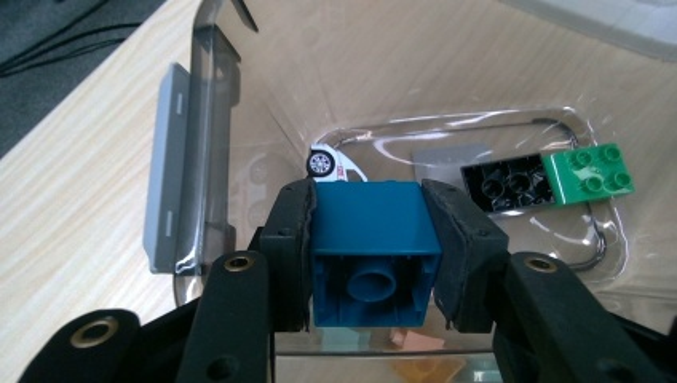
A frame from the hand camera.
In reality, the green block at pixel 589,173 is 0.045 meters wide.
